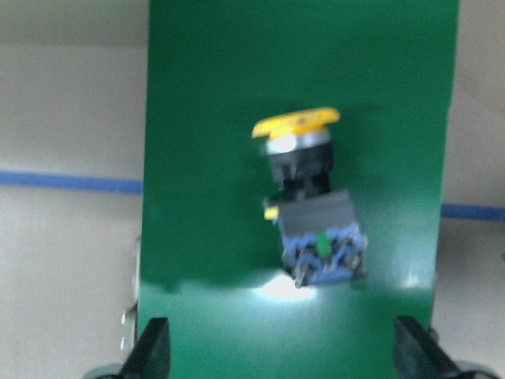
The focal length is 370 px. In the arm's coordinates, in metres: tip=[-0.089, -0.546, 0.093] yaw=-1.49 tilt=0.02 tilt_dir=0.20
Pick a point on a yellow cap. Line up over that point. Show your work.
Yellow cap: pixel (311, 120)
Going straight down, the gripper lands at: (279, 302)
Gap right in the image ≈ 0.012 m
Gap up in the image ≈ 0.088 m
Image right, in the arm's axes = (cos(yaw), sin(yaw)) = (cos(-1.49), sin(-1.49)) = (0.081, -0.997)
Image up, in the arm's axes = (-sin(yaw), cos(yaw)) = (0.997, 0.081)
Move = gap right · image right + gap up · image up = 0.012 · (0.081, -0.997) + 0.088 · (0.997, 0.081) = (0.089, -0.005) m
Target = tip + move = (-0.089, -0.546) + (0.089, -0.005) = (0.000, -0.551) m
Length of the move = √(0.089² + (-0.005)²) = 0.089 m
Already lined up (within 0.02 m)? 0.089 ≥ 0.02, so no
